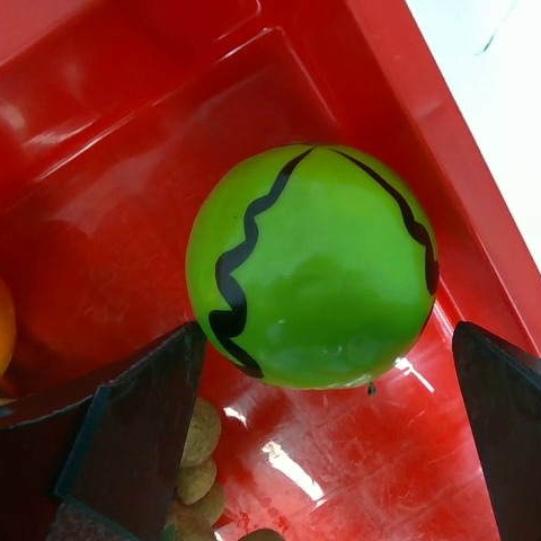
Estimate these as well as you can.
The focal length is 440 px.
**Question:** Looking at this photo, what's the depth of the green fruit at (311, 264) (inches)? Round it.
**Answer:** Somewhere near 5 inches.

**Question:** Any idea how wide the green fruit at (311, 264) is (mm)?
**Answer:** 75 millimetres

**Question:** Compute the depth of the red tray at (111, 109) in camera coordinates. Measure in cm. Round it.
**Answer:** Around 16 centimetres.

